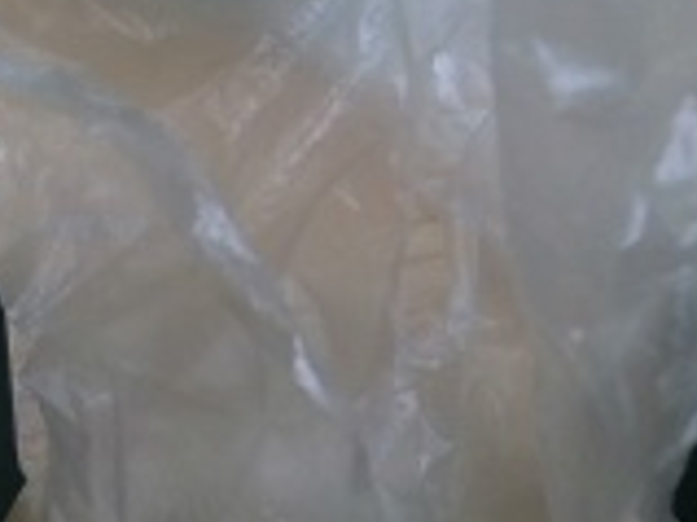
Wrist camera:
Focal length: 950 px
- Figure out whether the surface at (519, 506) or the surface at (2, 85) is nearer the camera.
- The surface at (519, 506)
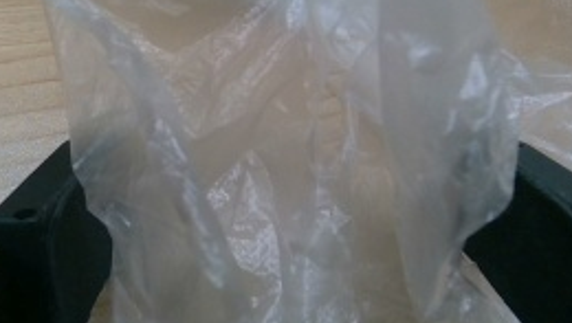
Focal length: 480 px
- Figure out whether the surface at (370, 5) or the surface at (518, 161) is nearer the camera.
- The surface at (518, 161)
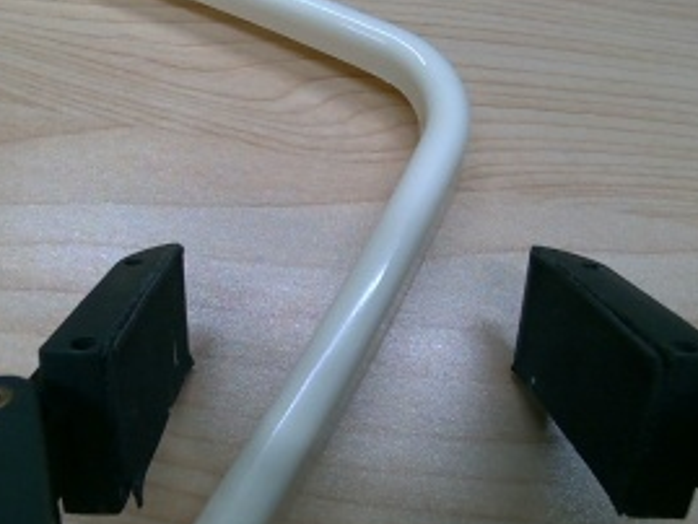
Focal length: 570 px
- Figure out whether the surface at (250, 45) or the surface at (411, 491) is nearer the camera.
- The surface at (411, 491)
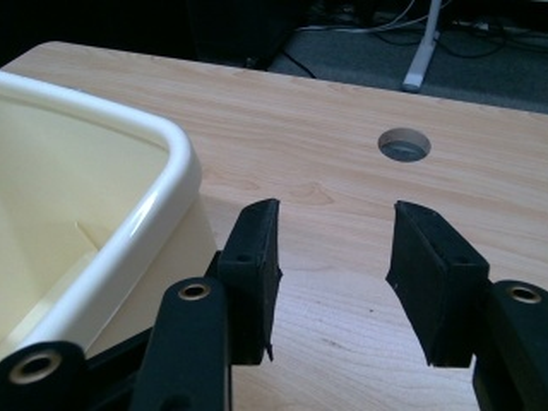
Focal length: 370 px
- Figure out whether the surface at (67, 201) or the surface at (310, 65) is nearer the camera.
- The surface at (67, 201)
